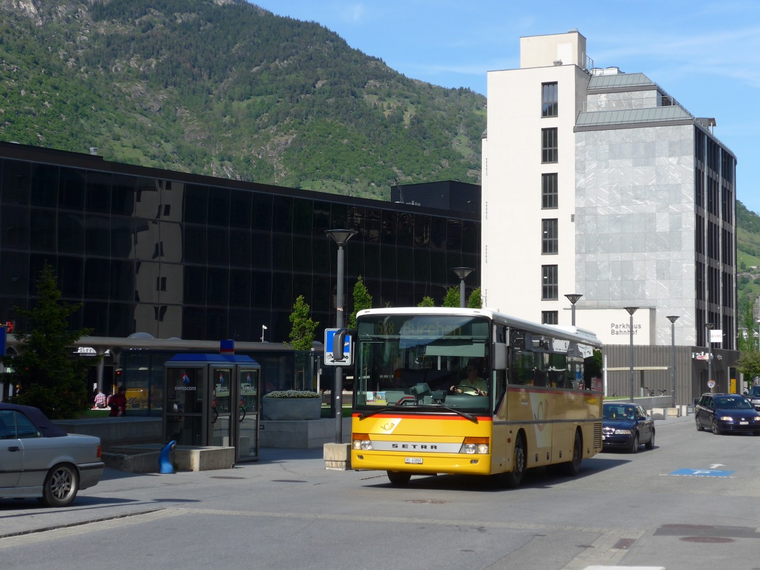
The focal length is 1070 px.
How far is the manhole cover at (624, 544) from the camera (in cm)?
1247.7
